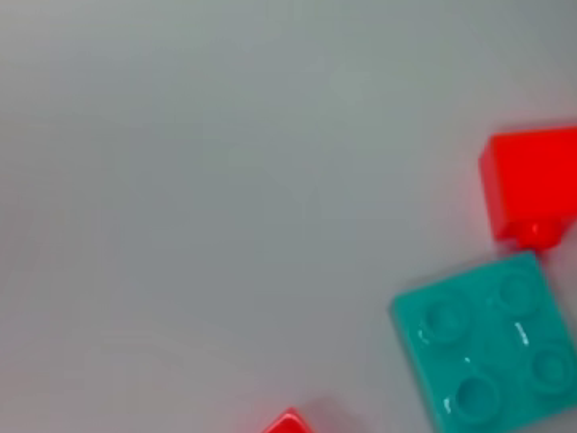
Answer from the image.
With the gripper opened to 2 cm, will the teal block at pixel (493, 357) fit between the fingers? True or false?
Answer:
False.
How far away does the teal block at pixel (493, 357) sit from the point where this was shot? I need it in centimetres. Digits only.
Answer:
18.5
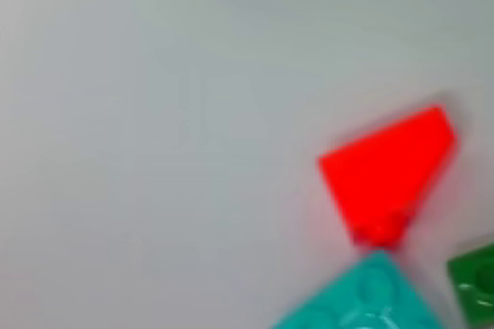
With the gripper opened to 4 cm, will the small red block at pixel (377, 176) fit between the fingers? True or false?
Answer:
True.
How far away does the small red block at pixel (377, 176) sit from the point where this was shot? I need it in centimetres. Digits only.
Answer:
25.8
